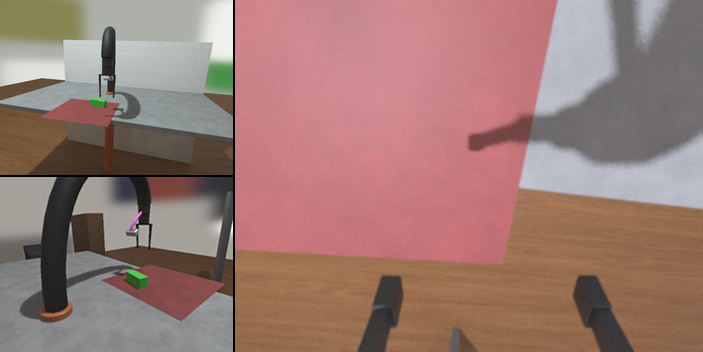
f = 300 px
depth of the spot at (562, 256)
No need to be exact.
Approx. 143 cm
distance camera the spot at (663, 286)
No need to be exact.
Approx. 155 cm
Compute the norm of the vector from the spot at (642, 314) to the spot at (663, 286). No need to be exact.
Approx. 24 cm
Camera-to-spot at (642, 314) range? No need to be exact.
Approx. 166 cm
